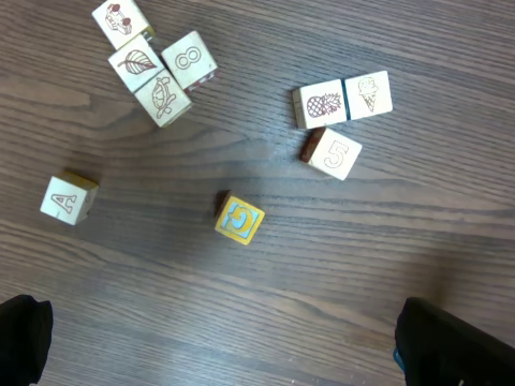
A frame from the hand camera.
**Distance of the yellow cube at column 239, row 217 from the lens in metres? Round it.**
0.27 m, roughly.

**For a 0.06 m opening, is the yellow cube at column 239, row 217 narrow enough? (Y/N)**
Y

